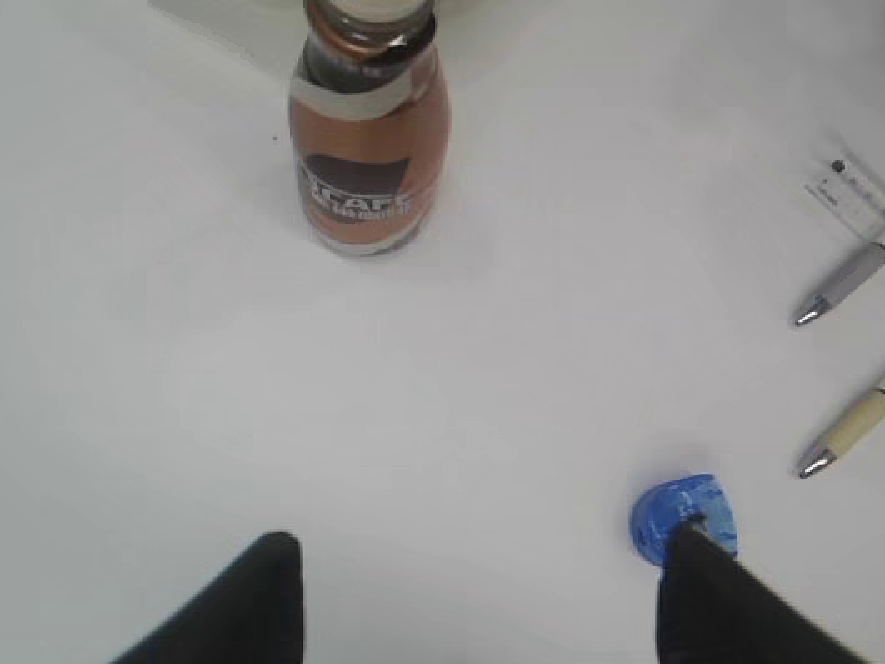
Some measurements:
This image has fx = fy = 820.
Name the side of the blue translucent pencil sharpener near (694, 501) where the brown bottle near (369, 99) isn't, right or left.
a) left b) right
b
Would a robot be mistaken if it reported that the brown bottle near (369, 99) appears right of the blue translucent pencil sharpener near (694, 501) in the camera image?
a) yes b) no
a
